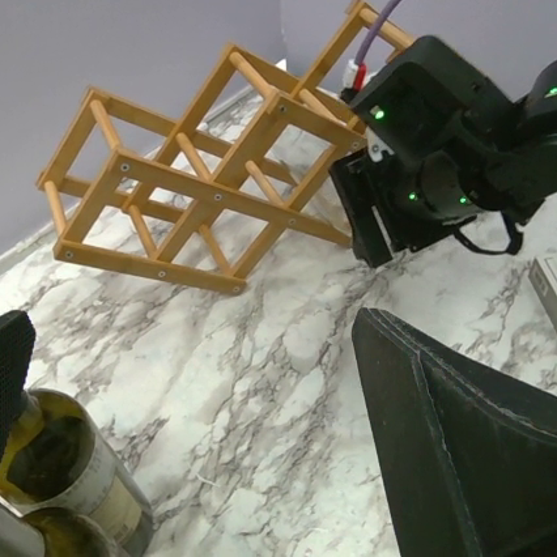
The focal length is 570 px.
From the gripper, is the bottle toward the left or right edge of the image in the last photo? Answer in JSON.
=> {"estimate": "left"}
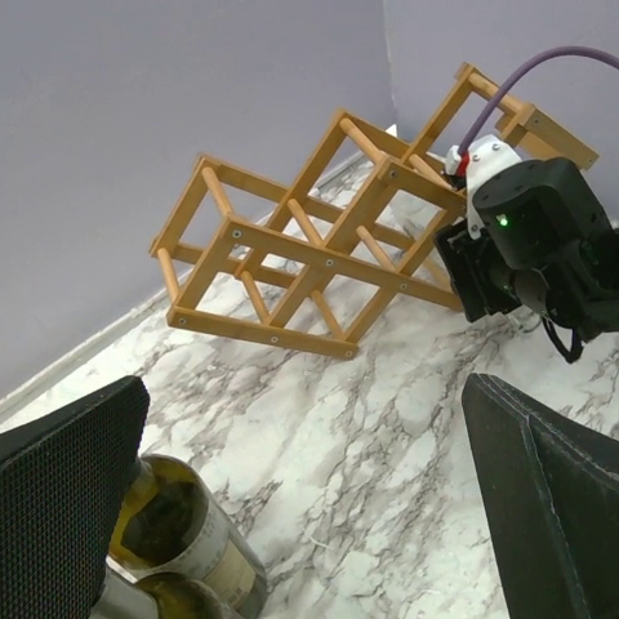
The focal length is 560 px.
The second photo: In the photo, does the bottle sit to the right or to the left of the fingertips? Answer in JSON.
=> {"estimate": "left"}
